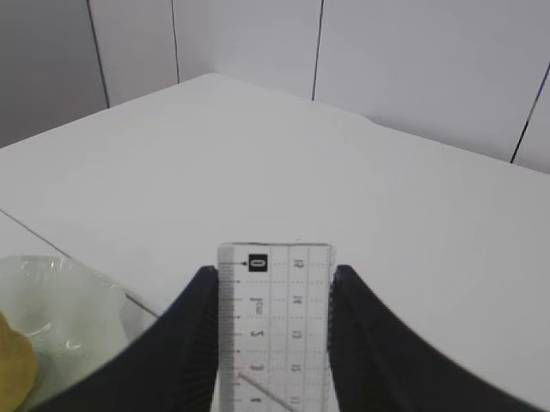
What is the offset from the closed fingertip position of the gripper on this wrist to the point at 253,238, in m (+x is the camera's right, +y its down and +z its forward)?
(-0.028, 0.036, 0.407)

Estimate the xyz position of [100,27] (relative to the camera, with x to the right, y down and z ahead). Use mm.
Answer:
(-501, -461, 1204)

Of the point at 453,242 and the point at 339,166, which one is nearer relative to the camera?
the point at 453,242

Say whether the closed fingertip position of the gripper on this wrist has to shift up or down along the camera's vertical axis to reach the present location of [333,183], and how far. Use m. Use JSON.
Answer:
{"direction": "up", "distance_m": 0.035}

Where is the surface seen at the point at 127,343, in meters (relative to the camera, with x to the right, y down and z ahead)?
(-0.116, 0.120, 0.331)

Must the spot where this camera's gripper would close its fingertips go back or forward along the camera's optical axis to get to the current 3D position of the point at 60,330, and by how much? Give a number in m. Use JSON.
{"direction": "forward", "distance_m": 0.270}

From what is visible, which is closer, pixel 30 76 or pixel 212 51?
pixel 212 51

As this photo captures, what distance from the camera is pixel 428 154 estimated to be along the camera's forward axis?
73.7 centimetres

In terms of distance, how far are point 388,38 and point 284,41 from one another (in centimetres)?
22.9

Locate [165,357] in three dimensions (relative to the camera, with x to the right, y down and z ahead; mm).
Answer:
(-19, 29, 74)

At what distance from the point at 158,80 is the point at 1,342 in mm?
962

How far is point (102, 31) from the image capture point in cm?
120.7

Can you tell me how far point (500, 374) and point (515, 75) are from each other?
498mm

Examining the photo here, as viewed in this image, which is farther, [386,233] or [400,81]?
[400,81]

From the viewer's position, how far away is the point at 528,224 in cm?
57.8

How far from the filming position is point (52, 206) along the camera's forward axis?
569 mm

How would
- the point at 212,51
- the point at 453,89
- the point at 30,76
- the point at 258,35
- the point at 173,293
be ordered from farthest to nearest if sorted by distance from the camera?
the point at 30,76 → the point at 212,51 → the point at 258,35 → the point at 453,89 → the point at 173,293

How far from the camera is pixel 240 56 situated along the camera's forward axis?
979mm

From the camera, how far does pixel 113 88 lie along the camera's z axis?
131.2cm

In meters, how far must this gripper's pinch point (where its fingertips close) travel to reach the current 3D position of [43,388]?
0.33

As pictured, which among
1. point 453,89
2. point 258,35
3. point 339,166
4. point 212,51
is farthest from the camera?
point 212,51

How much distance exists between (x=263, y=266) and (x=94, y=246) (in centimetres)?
44.6

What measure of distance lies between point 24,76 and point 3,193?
2.127 ft

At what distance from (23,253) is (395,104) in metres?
0.66

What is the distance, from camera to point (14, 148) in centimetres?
69.6

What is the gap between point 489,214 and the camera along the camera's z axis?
59.5cm

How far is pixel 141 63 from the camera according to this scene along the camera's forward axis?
3.868ft
